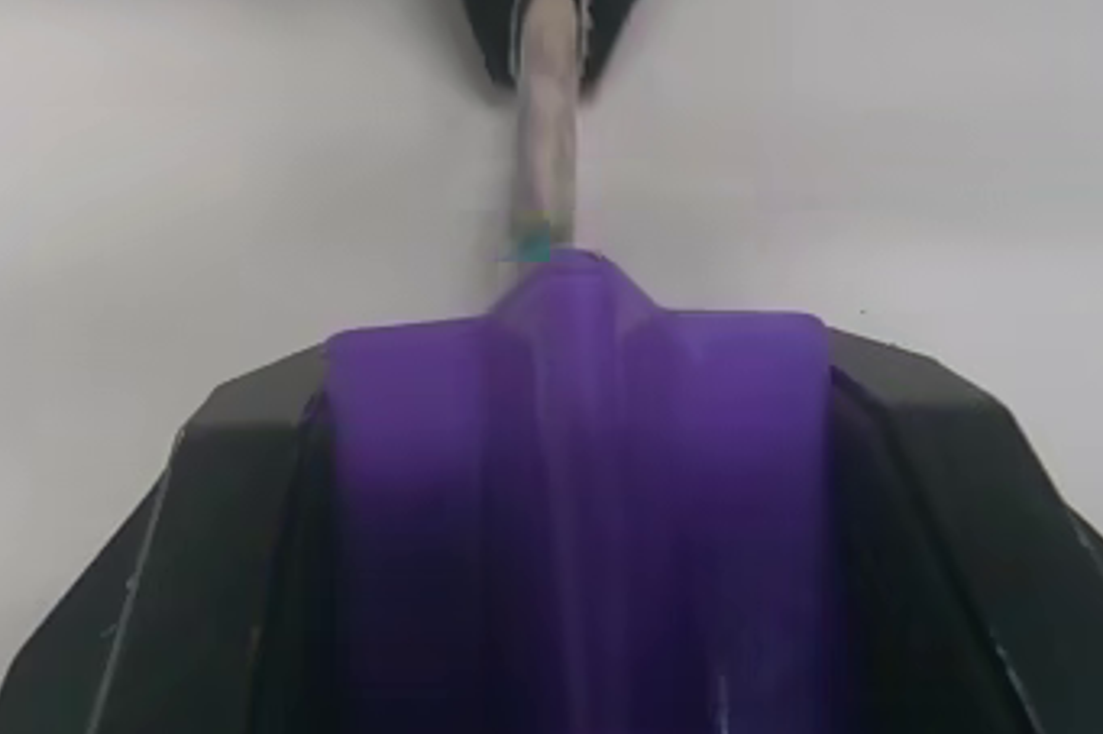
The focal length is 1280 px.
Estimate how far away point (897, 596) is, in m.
0.067
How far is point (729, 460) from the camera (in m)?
0.075
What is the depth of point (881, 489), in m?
0.070
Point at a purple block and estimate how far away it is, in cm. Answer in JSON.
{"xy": [587, 538], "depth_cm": 7.2}
